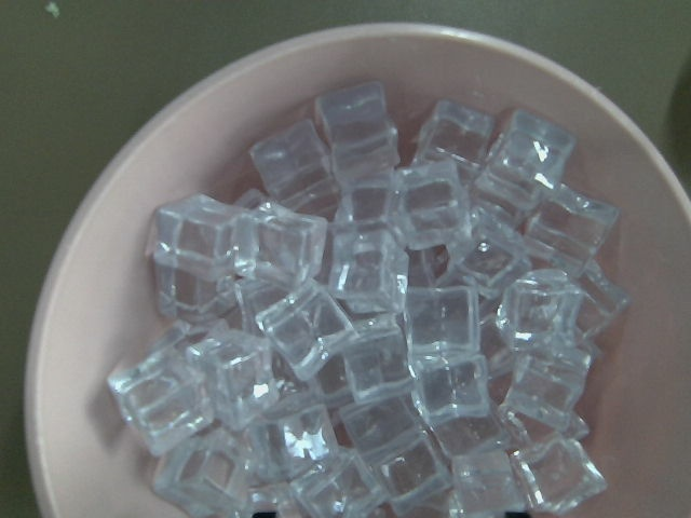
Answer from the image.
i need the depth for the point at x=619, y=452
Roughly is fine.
It's about 18 centimeters away.

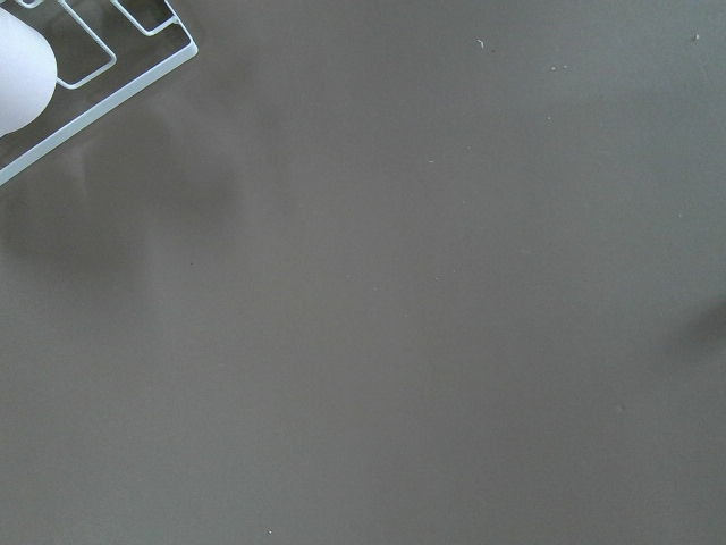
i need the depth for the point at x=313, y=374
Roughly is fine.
It's about 40 centimeters away.

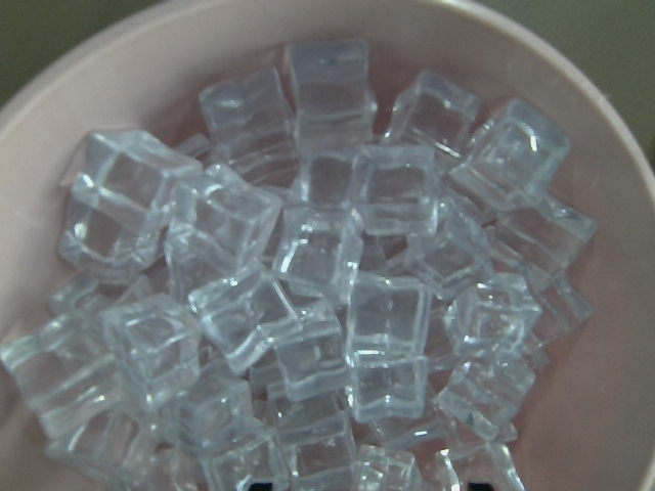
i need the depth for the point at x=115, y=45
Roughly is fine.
It's about 10 centimeters away.

